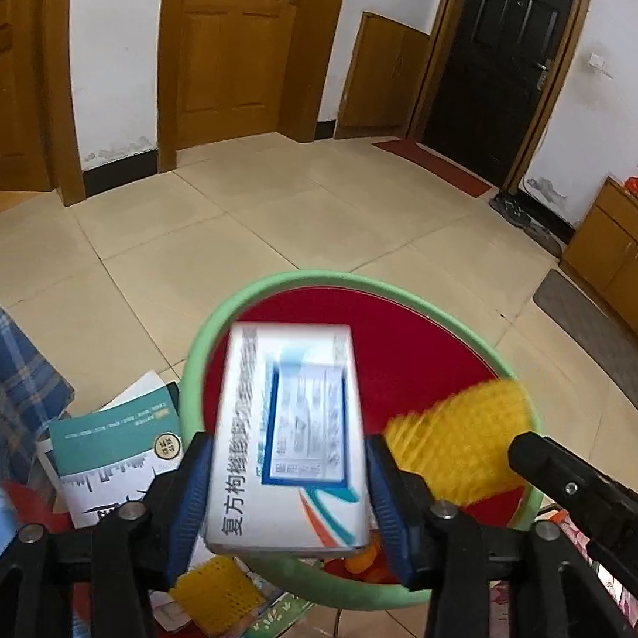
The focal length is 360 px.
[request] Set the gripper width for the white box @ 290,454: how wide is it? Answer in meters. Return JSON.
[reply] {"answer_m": 0.046}
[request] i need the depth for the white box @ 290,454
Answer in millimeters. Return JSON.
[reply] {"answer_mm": 106}
